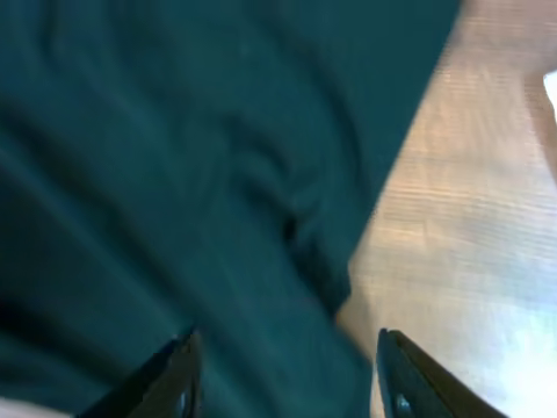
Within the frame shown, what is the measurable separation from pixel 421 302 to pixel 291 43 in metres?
0.17

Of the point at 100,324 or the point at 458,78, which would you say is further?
the point at 100,324

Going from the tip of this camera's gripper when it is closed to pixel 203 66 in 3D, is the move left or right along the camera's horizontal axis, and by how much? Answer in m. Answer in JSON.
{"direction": "left", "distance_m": 0.048}

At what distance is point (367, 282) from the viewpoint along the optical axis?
0.23 metres

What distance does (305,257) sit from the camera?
0.22 meters

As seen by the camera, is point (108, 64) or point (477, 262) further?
point (108, 64)

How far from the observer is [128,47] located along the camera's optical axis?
0.23m

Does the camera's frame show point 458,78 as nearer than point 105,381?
Yes

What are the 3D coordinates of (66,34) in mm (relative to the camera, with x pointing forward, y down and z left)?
(237, -108, 130)

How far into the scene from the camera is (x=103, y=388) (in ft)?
0.96

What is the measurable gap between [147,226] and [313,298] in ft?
0.39

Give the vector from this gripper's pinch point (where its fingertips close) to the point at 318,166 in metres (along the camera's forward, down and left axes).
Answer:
(0.120, -0.059, -0.018)

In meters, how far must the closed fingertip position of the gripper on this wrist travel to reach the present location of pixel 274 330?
0.15

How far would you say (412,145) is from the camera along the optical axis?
20.4 cm

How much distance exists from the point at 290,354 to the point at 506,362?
0.13 meters

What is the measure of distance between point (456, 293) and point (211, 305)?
0.511ft

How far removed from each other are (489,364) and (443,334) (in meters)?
0.03

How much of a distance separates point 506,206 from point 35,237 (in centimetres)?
31.3

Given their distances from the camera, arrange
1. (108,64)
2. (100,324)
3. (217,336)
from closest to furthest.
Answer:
(108,64)
(217,336)
(100,324)

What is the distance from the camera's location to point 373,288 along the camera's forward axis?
0.23 metres

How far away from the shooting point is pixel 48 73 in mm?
247

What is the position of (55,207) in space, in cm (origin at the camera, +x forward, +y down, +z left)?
(27.0, -0.1, 15.6)

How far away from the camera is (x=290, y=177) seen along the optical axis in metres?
0.22

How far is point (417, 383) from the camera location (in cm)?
6.7

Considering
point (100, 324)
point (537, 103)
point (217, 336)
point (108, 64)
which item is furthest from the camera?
point (100, 324)

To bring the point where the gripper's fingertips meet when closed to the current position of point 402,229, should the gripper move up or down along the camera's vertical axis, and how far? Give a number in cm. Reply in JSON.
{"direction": "up", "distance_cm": 2.3}

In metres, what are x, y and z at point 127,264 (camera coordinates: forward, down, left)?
(0.266, 0.038, 0.104)
